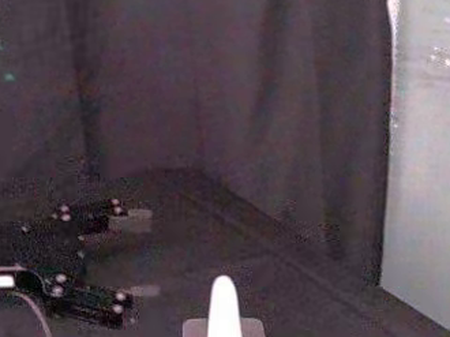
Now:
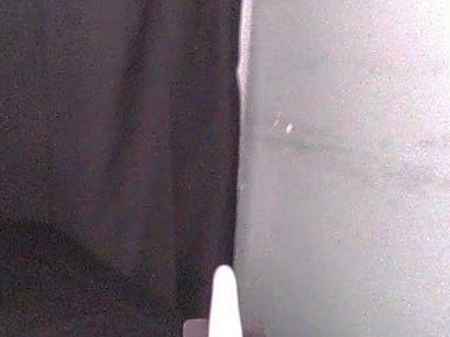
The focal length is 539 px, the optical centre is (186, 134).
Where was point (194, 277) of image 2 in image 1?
[343, 217]
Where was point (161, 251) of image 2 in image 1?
[309, 191]
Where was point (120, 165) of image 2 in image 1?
[265, 108]
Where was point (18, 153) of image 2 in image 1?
[167, 100]
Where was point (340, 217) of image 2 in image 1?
out of view
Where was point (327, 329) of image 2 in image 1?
out of view
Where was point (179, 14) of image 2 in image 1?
out of view
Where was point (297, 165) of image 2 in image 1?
out of view
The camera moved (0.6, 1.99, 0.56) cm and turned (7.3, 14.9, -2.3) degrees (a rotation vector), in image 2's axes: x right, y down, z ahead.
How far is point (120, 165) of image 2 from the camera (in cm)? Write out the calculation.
In image 1: (265, 108)
Lens distortion: small
Corrected for the turn = (265, 108) rotated by (-7.3, -14.9, 2.3) degrees = (123, 177)
Disparity in y = 177 - 165 = 12 px
Pixels from centre = 177 - 134 = 43 px
Depth = (focal length × move down - pixels from centre × move ahead) / disparity = (539 × 1.99 - 43 × 0.56) / 12 = (1072.61 - 24.08) / 12 = 1048.53 / 12 = 87.4 cm
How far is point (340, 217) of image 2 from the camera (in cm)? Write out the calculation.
In image 1: out of view, so can't triangulate
Depth ≈ 78.1 cm
